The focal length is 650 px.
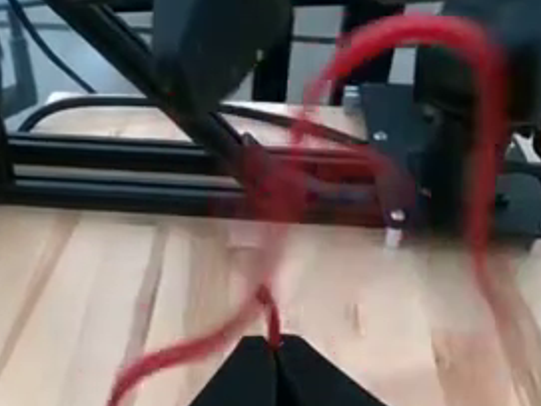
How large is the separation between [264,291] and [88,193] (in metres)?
0.16

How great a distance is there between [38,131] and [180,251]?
0.633 ft

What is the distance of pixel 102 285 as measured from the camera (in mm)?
428

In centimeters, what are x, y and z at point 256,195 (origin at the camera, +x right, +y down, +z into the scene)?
(-1.2, -0.5, 48.9)

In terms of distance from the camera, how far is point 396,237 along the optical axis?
18.76 inches

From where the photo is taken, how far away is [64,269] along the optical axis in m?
0.44

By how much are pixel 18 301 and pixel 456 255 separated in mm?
307

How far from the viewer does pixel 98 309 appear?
411mm

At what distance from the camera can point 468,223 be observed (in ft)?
1.60

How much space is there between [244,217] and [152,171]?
0.09 meters

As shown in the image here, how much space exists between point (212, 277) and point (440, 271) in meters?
0.16

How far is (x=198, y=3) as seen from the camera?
90mm

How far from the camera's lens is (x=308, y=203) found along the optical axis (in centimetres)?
49.3

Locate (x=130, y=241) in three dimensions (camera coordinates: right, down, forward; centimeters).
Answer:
(-10.3, 2.8, 46.6)

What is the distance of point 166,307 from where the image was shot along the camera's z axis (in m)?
0.42

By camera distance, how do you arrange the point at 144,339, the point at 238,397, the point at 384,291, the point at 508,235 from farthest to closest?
the point at 508,235
the point at 384,291
the point at 144,339
the point at 238,397

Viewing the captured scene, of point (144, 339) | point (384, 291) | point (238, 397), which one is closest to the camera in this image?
point (238, 397)

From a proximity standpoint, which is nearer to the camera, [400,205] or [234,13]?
[234,13]

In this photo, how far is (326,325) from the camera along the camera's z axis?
416 mm

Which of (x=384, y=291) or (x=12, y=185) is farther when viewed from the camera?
(x=12, y=185)

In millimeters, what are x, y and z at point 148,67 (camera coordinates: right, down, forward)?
(-80, -88, 425)

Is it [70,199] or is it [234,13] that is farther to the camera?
[70,199]

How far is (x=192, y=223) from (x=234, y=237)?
0.04 m
